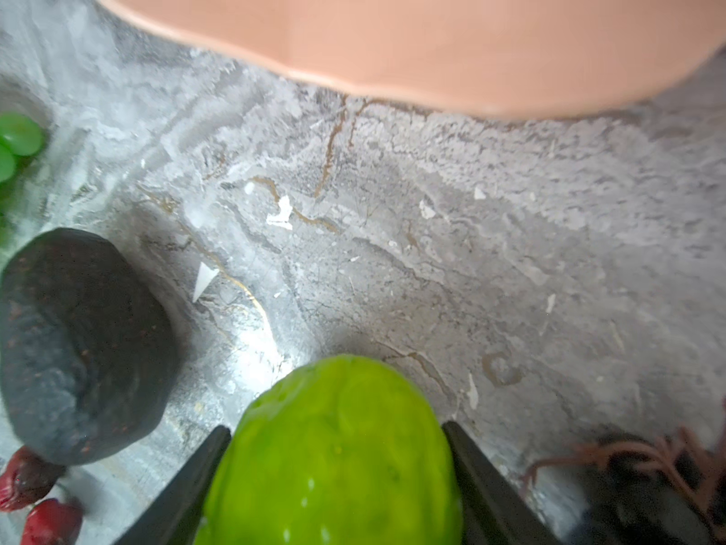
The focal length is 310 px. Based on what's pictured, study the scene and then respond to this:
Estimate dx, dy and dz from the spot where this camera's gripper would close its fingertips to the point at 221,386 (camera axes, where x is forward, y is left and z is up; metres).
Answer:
(0.046, 0.056, -0.002)

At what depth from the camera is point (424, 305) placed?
12.5cm

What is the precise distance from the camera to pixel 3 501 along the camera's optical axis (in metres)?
0.137

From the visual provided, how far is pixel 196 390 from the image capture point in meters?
0.142

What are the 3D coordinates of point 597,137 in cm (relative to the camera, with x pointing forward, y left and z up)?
(11.3, -7.9, 4.3)

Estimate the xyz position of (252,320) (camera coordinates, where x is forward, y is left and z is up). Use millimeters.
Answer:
(135, 51, -21)

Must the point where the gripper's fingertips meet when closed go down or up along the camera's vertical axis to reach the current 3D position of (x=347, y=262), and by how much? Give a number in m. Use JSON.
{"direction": "up", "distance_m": 0.053}

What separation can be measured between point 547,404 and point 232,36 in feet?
0.487

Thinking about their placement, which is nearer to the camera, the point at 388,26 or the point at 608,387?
the point at 388,26

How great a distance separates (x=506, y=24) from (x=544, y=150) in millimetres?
43

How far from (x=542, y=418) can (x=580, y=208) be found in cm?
7.3

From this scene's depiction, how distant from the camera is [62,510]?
0.473 ft

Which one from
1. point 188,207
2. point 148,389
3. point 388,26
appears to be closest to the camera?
point 388,26

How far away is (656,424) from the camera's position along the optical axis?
0.388 feet

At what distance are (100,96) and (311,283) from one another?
13.9 centimetres

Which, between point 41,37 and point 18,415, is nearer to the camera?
point 18,415

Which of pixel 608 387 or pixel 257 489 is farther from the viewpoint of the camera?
pixel 608 387

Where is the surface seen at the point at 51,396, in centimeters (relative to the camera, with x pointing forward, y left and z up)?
(9.1, 10.5, -3.9)

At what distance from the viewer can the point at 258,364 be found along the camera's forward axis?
0.136m

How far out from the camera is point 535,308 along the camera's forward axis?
0.394 ft

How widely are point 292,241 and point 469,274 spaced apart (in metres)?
0.073

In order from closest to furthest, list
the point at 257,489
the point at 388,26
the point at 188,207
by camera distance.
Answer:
the point at 257,489 < the point at 388,26 < the point at 188,207

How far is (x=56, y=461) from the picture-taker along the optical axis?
10.0 cm

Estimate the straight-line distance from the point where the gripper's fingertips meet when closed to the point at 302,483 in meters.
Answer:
0.032

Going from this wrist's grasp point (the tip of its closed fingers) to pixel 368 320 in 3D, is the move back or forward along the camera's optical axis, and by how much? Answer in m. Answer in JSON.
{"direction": "forward", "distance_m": 0.034}

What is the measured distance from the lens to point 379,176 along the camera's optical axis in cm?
12.3

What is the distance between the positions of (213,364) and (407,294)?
0.316ft
